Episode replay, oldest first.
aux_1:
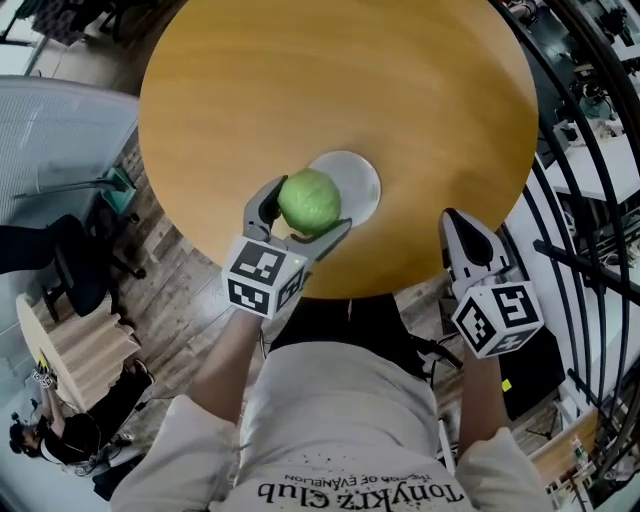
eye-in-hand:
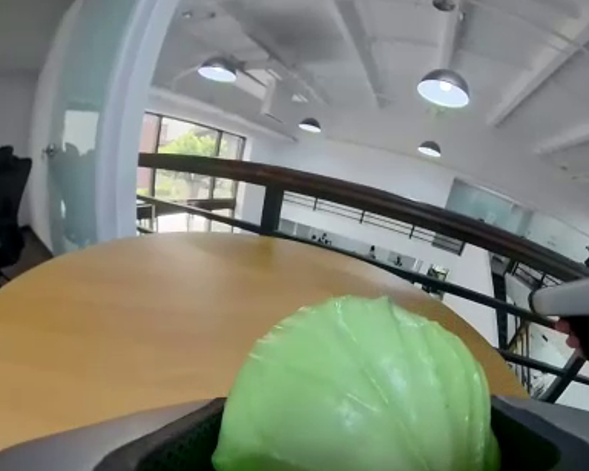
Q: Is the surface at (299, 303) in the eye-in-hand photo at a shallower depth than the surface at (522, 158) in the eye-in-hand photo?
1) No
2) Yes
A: 2
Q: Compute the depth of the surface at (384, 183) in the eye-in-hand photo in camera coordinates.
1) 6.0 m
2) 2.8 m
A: 1
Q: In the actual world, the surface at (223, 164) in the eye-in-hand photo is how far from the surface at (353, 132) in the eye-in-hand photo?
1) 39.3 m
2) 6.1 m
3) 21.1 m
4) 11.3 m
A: 2
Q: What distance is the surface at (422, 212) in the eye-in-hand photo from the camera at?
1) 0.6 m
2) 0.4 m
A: 1
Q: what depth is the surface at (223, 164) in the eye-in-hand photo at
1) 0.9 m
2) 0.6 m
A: 1
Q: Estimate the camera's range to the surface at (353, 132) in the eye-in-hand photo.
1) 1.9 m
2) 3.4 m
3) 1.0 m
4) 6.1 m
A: 4
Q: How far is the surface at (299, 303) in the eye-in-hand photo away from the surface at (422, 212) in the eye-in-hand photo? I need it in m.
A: 0.5 m.
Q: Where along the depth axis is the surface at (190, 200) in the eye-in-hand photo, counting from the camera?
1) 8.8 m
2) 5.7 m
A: 2
